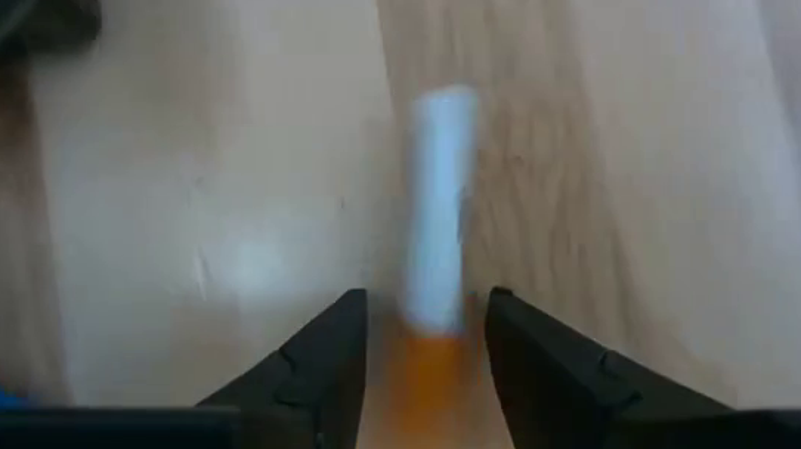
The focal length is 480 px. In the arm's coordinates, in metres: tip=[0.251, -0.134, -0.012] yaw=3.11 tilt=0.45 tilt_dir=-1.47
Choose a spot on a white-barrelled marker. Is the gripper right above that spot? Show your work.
White-barrelled marker: at (438, 203)
Spot straight below the gripper: (430, 314)
Gap right in the image: about 0.002 m
Gap up in the image: about 0.026 m
Image right, in the arm's axes = (cos(yaw), sin(yaw)) = (cos(3.11), sin(3.11)) = (-1.000, 0.032)
Image up, in the arm's axes = (-sin(yaw), cos(yaw)) = (-0.032, -1.000)
Move = gap right * image right + gap up * image up = 0.002 * (-1.000, 0.032) + 0.026 * (-0.032, -1.000) = (-0.003, -0.026) m
Goal = tip + move = (0.251, -0.134) + (-0.003, -0.026) = (0.248, -0.160) m
Length of the move = sqrt((-0.003)^2 + (-0.026)^2) = 0.026 m
Lined up (within 0.02 m)? 0.026 >= 0.02, so no
